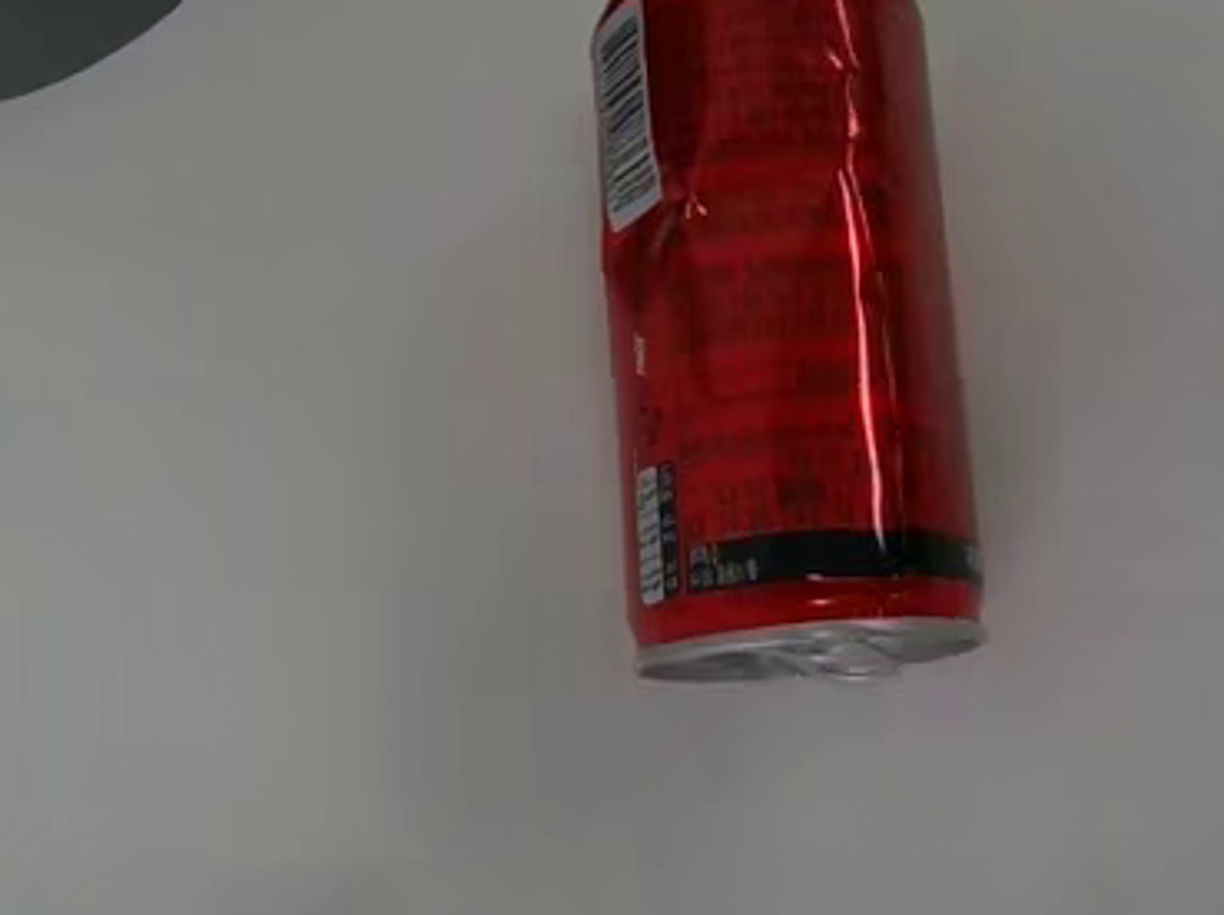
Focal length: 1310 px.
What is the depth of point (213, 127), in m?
0.256
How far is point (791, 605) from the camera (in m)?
0.172
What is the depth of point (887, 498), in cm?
17.4
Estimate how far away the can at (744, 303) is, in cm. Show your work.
Real size: about 5.0 cm
Opposite edges: (609, 313), (950, 288)
Apparent size = sqrt((950 - 609)^2 + (313 - 288)^2) = 342 px
Distance = focal length * real size / apparent size = 1310 * 5.0 / 342 = 19.2 cm
